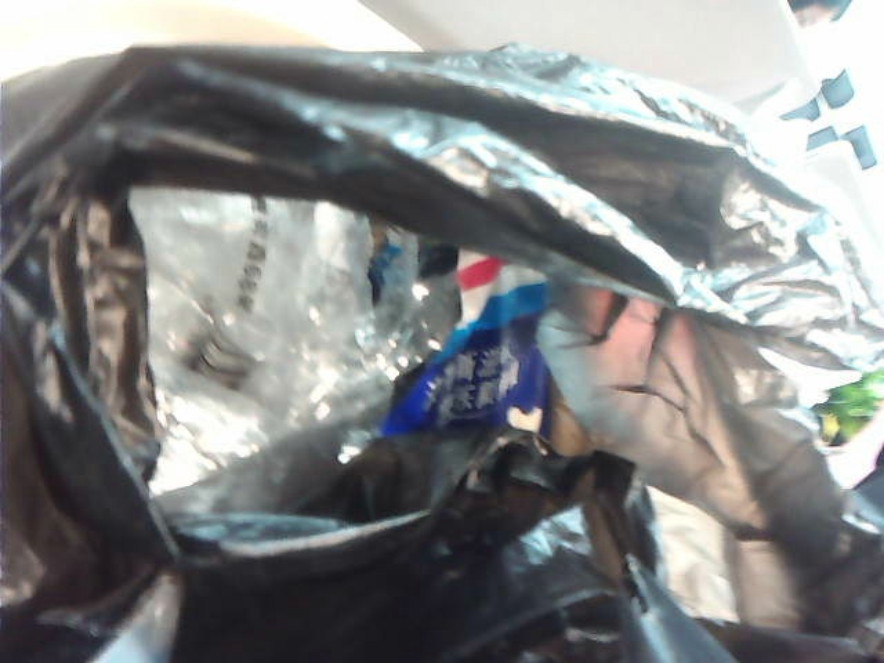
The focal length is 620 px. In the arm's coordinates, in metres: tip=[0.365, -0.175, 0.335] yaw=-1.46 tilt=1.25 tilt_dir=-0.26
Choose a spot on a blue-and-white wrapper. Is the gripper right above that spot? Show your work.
Blue-and-white wrapper: pixel (477, 380)
Spot straight below the gripper: (224, 615)
Gap right in the picture ~ 0.072 m
Gap up in the picture ~ 0.081 m
Picture right, in the arm's axes = (cos(yaw), sin(yaw)) = (cos(-1.46), sin(-1.46)) = (0.111, -0.994)
Picture up, in the arm's axes = (-sin(yaw), cos(yaw)) = (0.994, 0.111)
Move = gap right * picture right + gap up * picture up = 0.072 * (0.111, -0.994) + 0.081 * (0.994, 0.111) = (0.089, -0.063) m
Goal = tip + move = (0.365, -0.175) + (0.089, -0.063) = (0.454, -0.238) m
Length of the move = sqrt(0.089**2 + (-0.063)**2) = 0.109 m
Lined up (within 0.02 m)? 0.109 >= 0.02, so no
